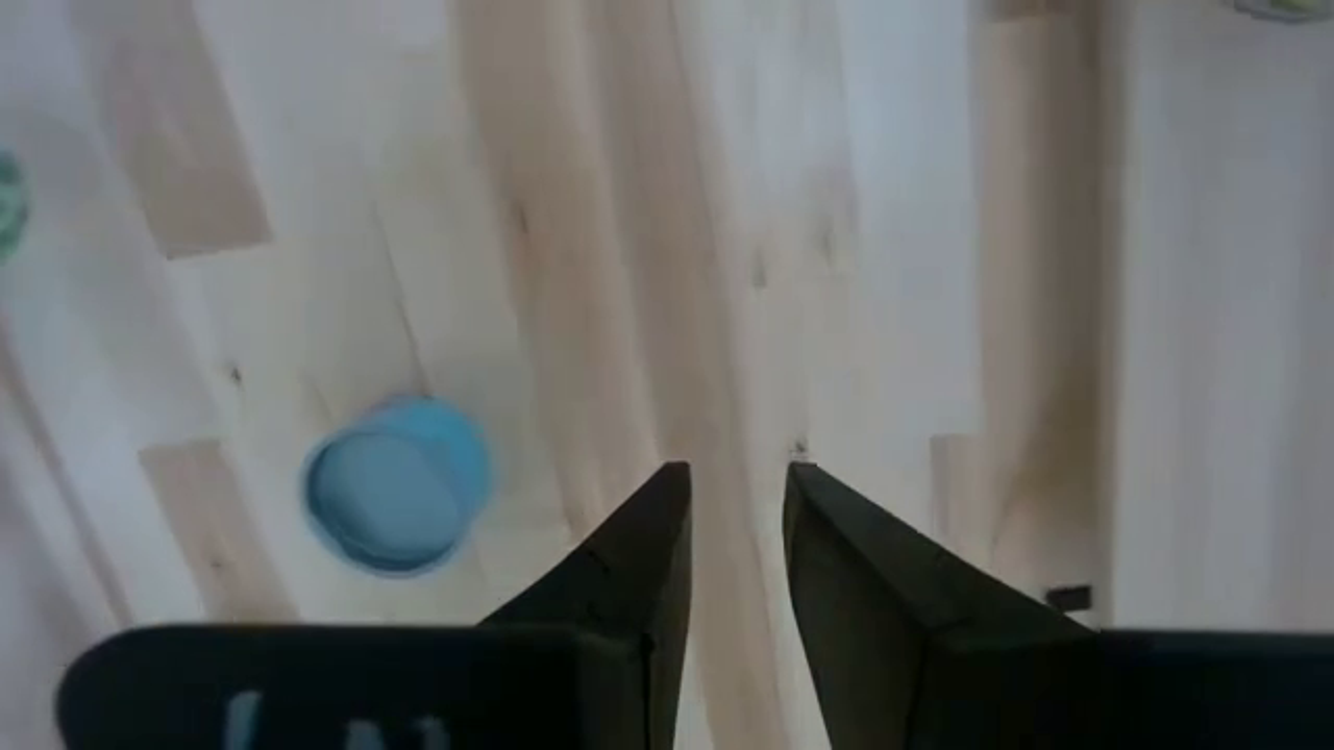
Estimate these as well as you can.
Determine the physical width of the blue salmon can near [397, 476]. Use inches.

Around 2.8 in across.

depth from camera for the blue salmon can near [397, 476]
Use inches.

That's 10.2 in.

